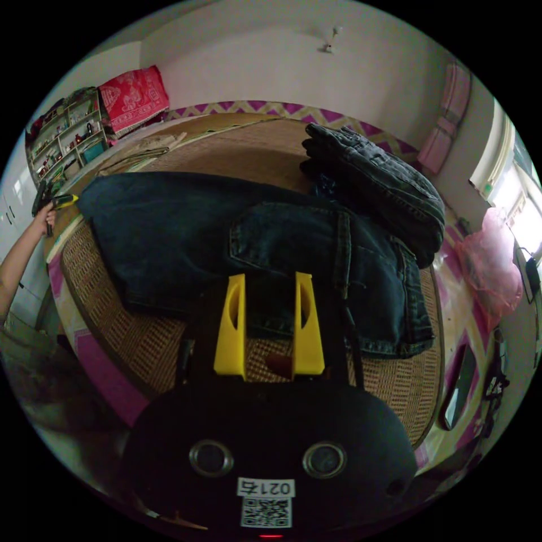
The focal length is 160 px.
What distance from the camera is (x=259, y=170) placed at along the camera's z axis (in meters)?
0.43

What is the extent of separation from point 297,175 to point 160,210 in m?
0.40

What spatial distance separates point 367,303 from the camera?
19.6 centimetres

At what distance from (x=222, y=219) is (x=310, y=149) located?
1.058ft

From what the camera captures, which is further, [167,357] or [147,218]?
[147,218]

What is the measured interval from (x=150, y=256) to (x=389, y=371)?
1.466ft

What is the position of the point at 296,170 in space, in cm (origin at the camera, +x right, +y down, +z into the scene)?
(8.0, -33.7, 45.1)

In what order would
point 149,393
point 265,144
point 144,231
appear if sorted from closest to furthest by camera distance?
point 149,393 → point 144,231 → point 265,144

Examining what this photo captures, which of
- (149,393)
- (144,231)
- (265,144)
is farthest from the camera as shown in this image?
(265,144)

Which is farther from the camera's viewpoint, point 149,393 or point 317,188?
point 317,188

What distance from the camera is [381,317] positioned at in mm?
184

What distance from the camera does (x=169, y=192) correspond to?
0.33 metres

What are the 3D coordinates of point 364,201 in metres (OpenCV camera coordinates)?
(0.215, -0.169, 0.311)

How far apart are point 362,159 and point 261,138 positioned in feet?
2.10

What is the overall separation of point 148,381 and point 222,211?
32.3 centimetres

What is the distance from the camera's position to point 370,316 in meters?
0.19

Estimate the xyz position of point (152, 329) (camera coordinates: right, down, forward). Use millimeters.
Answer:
(-181, 83, 196)

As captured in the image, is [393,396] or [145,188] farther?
[145,188]

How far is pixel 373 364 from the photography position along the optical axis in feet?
0.64

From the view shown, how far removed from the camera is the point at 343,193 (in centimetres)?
33.7

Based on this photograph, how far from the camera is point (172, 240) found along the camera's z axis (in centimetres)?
25.4

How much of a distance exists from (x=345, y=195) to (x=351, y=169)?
66mm

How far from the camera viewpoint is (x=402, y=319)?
18.6 cm
